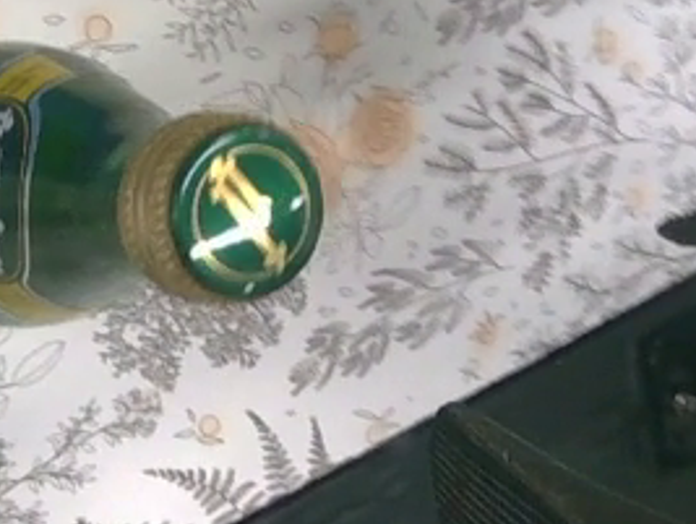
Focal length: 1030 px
The picture puts the spot at (681, 452) at a depth of 50 cm.
The distance from the camera to the spot at (441, 76) is 40 cm.
Looking at the spot at (334, 194) and the spot at (50, 407), what sits nearer the lens is the spot at (50, 407).
The range from the camera to the spot at (264, 243) is 14 cm.
Along the camera's viewing axis, the spot at (616, 342) is 47 cm out.
